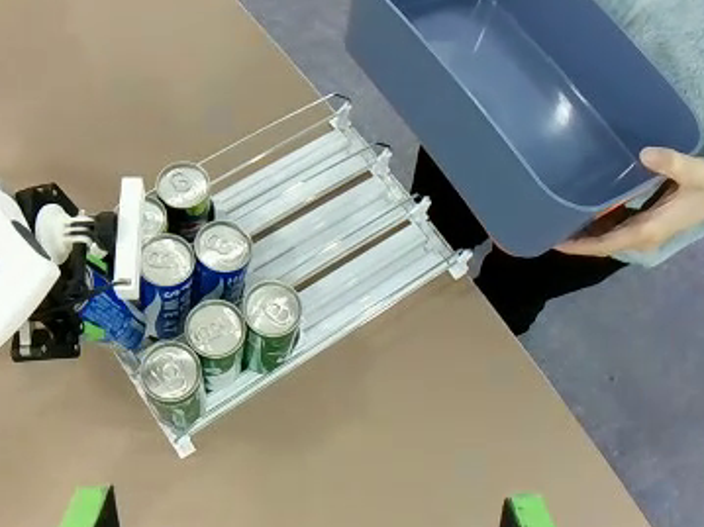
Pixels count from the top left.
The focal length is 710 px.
**Question:** If the blue can at (x=222, y=245) were knocked straight sideways toward the closer of the photo's left and right edges, which edge would it head for, left or right?
**Answer:** Left.

**Question:** Which way, right or left, is the wrong direction to pan the camera to centre the dark blue rectangular plastic bin at (x=518, y=83)?
**Answer:** Left.

